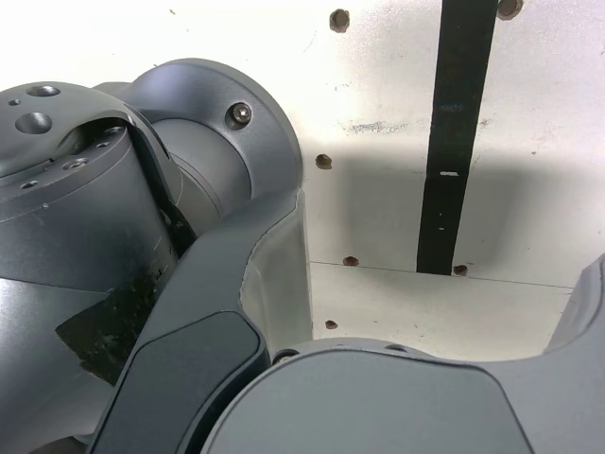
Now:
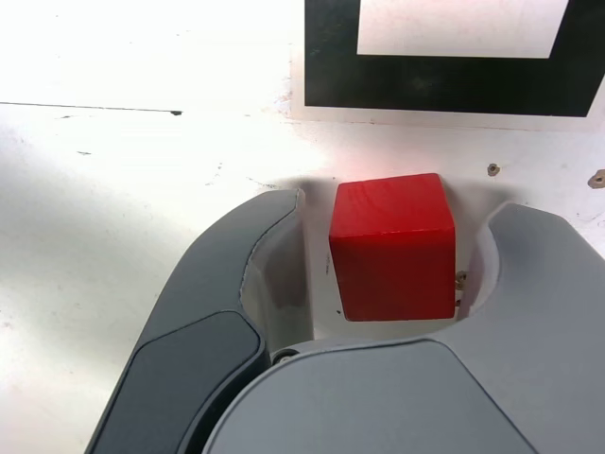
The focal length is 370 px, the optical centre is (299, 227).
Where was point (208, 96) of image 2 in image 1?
out of view
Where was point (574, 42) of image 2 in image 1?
out of view
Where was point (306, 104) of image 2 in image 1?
out of view
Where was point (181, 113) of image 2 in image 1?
out of view
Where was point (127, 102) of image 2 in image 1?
out of view
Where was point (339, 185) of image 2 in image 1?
out of view
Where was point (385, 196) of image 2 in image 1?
out of view
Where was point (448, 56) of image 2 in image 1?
out of view
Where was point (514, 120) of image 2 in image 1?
out of view
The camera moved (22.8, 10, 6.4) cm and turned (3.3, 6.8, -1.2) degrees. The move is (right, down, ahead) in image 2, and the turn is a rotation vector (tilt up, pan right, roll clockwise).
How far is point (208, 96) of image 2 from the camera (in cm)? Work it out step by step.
Same point in image 1: out of view, so can't triangulate
Estimated depth ≈ 14.2 cm
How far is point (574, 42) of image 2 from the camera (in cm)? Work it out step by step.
Same point in image 1: out of view, so can't triangulate
Estimated depth ≈ 11.4 cm
